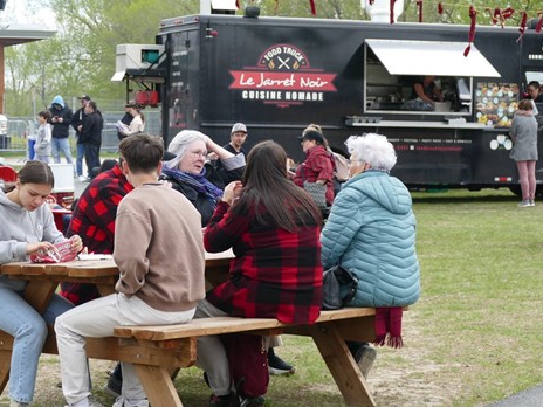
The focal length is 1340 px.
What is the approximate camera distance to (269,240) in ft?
23.4

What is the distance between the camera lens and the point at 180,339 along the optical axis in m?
6.63

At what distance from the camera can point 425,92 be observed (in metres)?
23.3

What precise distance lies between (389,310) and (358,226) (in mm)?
520

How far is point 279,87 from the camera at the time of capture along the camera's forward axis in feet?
72.0

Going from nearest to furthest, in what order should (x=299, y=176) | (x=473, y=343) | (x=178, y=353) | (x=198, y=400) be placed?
(x=178, y=353) → (x=198, y=400) → (x=473, y=343) → (x=299, y=176)

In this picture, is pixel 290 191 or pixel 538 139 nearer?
pixel 290 191

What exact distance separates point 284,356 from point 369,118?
44.4 ft

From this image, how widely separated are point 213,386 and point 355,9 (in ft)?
144

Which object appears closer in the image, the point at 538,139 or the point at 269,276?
the point at 269,276

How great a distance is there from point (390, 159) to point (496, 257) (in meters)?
7.55

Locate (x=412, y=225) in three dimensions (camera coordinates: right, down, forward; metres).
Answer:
(0.82, 0.13, 7.81)

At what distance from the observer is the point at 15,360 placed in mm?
7038

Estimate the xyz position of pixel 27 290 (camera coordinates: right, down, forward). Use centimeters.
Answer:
(-132, 47, 728)

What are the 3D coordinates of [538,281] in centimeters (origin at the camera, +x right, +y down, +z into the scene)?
(260, 76, 1306)

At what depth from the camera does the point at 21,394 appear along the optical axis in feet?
23.0

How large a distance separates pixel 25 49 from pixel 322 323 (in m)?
60.9

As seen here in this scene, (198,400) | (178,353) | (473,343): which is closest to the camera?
(178,353)

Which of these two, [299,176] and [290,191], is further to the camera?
[299,176]

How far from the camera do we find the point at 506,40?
23.5 m

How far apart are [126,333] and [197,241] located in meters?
0.58

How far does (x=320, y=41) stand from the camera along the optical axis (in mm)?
22209

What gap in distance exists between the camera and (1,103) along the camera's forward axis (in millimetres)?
42785
